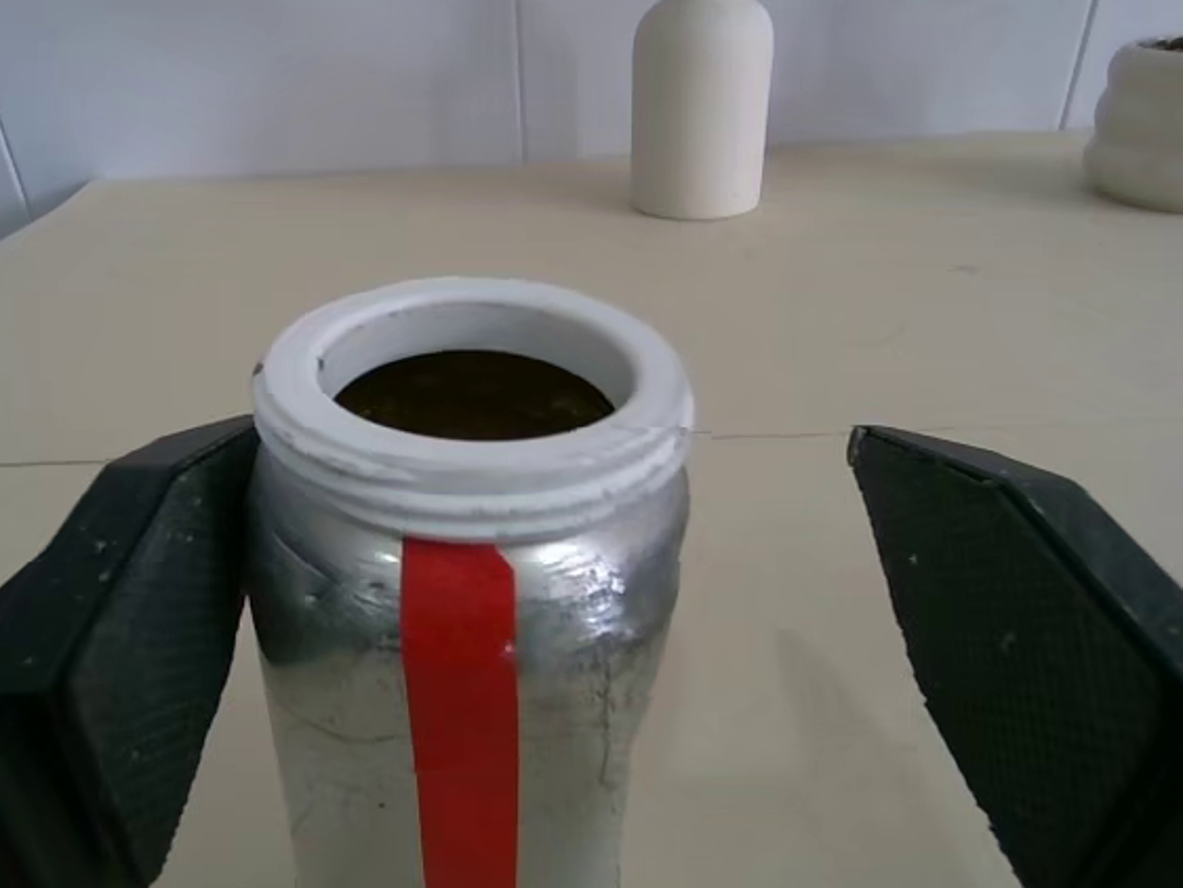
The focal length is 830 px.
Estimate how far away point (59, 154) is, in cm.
68.0
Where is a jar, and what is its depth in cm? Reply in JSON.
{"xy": [470, 626], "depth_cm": 6.6}
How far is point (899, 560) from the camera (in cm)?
8.7
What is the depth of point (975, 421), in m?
0.278
